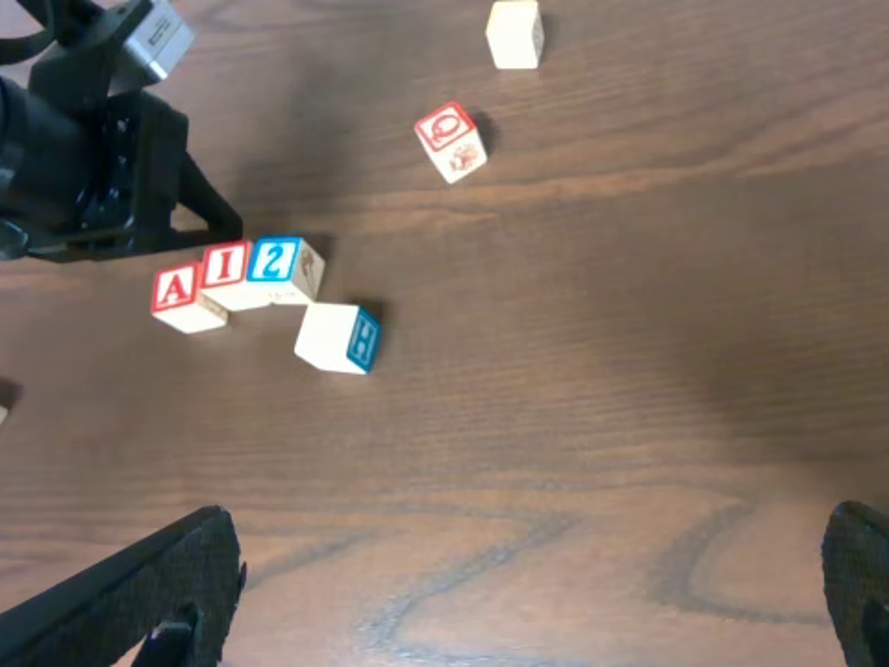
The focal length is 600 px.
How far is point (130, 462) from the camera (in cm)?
34.9
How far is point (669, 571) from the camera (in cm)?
27.2
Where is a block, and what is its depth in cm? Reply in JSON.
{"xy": [336, 345], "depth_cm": 31.7}
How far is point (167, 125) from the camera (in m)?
0.283
